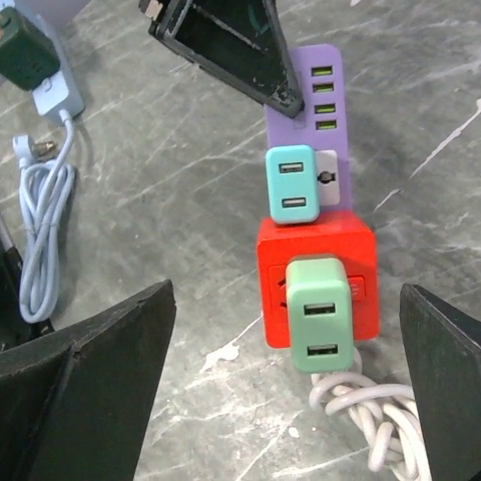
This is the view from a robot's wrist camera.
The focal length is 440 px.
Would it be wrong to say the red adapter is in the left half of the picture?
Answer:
yes
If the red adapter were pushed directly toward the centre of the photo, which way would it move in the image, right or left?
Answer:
left
